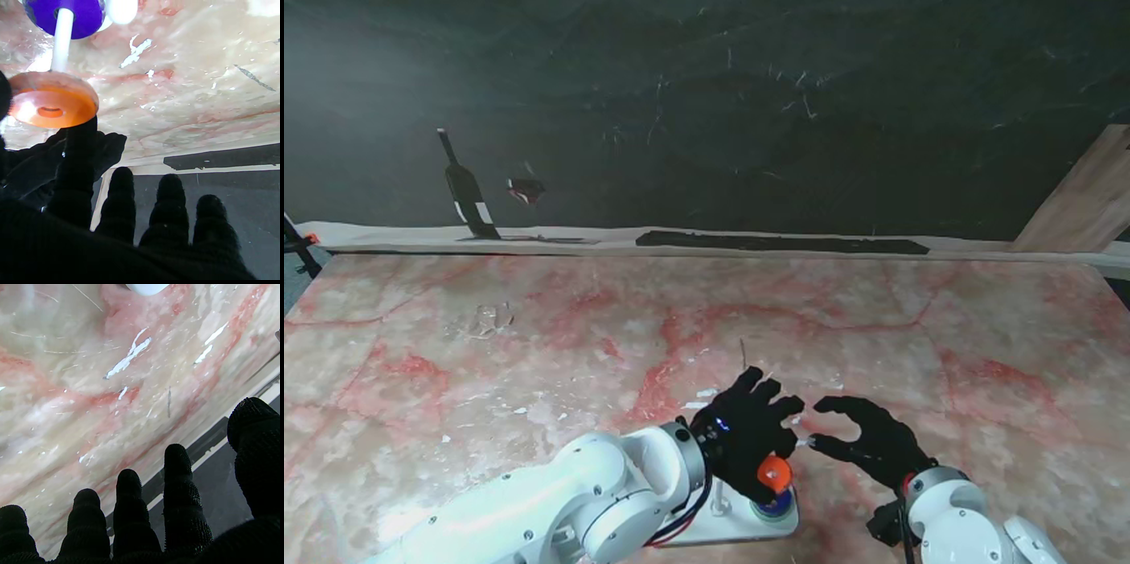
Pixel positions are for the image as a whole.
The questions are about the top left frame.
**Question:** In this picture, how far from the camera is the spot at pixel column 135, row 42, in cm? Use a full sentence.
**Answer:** Relative to the camera, the spot at pixel column 135, row 42 sits at a depth of 19.9cm.

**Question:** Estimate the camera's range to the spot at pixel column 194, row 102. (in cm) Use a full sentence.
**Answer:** In this image, the depth of the spot at pixel column 194, row 102 is roughly 32.4cm.

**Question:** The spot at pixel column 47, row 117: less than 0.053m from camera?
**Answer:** no

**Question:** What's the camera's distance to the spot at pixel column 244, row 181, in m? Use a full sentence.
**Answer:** In camera coordinates, the spot at pixel column 244, row 181 has a depth of 0.537m.

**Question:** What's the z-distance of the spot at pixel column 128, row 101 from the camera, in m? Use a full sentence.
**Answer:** The distance between the lens and the spot at pixel column 128, row 101 is 0.308m.

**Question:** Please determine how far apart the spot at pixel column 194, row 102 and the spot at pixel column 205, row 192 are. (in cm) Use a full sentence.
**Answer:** From the spot at pixel column 194, row 102 to the spot at pixel column 205, row 192 it is 33.7cm.

